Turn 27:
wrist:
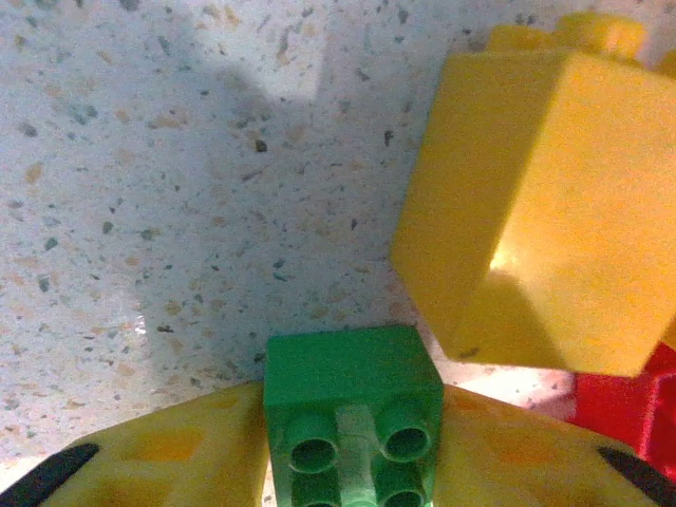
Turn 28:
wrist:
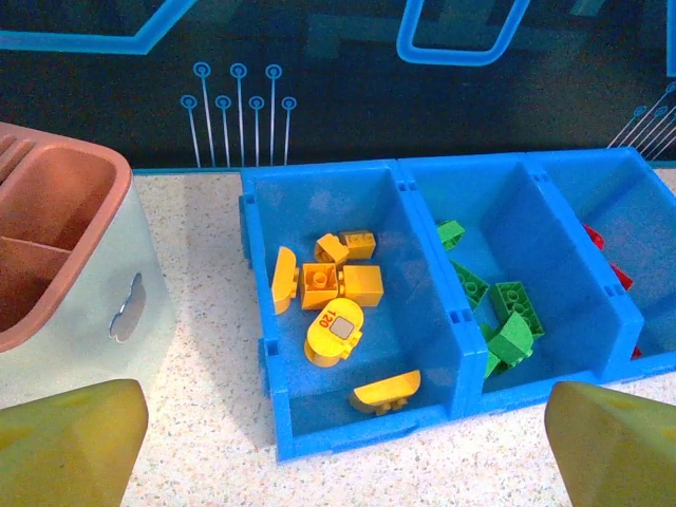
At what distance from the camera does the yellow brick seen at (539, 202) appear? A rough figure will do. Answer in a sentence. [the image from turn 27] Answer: The depth is 0.05 metres.
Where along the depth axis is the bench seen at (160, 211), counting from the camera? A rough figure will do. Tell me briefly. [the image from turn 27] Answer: Somewhere near 0.07 metres.
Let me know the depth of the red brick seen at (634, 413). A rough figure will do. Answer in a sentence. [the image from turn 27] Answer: It's about 0.08 metres away.
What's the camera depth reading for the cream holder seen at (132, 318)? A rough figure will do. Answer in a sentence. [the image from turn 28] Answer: I'd estimate 0.28 metres.
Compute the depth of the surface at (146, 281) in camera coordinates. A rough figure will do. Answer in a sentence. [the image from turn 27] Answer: That's 0.08 metres.
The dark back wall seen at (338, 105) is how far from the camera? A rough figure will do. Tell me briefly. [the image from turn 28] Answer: 0.49 metres or so.
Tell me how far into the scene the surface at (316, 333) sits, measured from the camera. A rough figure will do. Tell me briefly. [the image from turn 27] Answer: Depth: 0.09 metres.
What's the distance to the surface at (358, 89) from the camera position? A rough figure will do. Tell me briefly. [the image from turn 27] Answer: Somewhere near 0.07 metres.
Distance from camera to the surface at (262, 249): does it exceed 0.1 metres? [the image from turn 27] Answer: no
